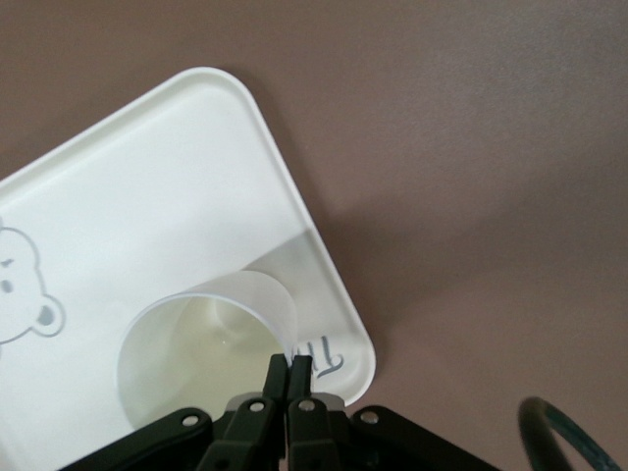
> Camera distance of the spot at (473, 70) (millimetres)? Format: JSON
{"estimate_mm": 203}
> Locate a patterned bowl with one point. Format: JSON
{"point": null}
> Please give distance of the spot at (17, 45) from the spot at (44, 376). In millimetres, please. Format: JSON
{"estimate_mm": 222}
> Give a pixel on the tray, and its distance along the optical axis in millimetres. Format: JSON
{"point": [168, 185], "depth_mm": 233}
